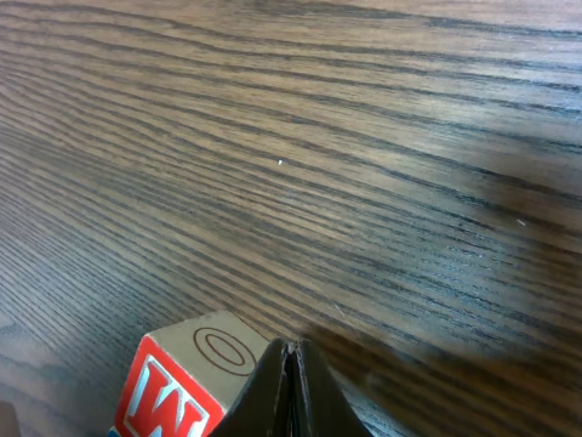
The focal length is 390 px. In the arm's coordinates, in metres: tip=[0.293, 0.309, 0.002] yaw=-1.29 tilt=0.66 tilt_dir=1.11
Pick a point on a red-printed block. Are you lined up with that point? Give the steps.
Red-printed block: pixel (197, 358)
Spot straight below the gripper: (311, 346)
Error right in the image ≈ -0.016 m
Error up in the image ≈ 0.002 m
Image right, in the arm's axes = (cos(yaw), sin(yaw)) = (cos(-1.29), sin(-1.29)) = (0.277, -0.961)
Image up, in the arm's axes = (-sin(yaw), cos(yaw)) = (0.961, 0.277)
Move = error right * image right + error up * image up = -0.016 * (0.277, -0.961) + 0.002 * (0.961, 0.277) = (-0.003, 0.016) m
Goal = tip + move = (0.293, 0.309) + (-0.003, 0.016) = (0.290, 0.325) m
Distance to move = sqrt((-0.003)^2 + 0.016^2) = 0.016 m
Lined up (within 0.02 m)? 0.016 < 0.02, so yes
